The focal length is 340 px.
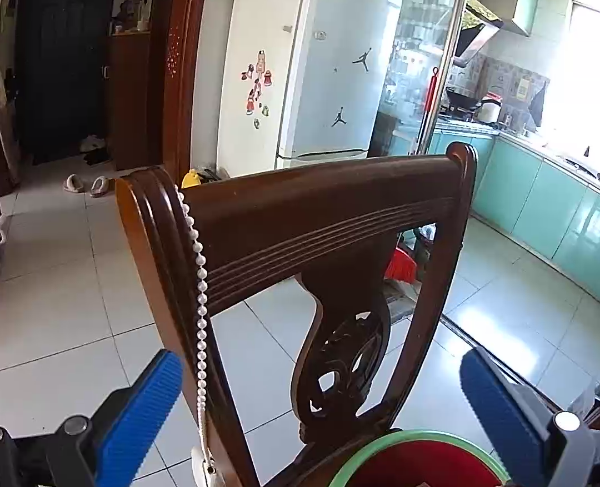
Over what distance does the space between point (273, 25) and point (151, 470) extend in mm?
1558

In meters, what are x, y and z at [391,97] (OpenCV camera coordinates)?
(0.414, -0.683, 1.451)

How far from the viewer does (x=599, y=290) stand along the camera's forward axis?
1814mm

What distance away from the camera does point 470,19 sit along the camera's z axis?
182.5cm

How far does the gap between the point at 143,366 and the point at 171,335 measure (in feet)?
3.58

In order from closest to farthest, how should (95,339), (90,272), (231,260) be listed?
(231,260)
(95,339)
(90,272)

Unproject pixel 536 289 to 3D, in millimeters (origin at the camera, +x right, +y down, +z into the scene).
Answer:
(1551, 291, 1853)

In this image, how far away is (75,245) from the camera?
5.271 feet

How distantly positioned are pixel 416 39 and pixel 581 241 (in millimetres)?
1911

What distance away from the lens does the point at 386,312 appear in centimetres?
41.1

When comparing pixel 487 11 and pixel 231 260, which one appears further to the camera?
pixel 487 11

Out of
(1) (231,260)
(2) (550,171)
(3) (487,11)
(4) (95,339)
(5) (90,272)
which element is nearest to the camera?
(1) (231,260)

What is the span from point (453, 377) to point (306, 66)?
132.3 centimetres

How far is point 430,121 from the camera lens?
1318 millimetres

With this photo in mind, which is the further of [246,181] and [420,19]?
[420,19]

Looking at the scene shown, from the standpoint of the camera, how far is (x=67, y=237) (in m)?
1.65

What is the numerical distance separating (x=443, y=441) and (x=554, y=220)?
2476mm

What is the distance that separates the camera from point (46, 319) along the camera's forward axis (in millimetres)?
1164

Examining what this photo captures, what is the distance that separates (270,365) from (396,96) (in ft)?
4.16

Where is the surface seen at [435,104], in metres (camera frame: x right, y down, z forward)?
(0.559, -0.591, 1.278)

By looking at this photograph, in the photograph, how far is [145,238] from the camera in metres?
0.17

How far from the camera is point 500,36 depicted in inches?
93.22

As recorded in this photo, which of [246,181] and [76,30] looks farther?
[76,30]
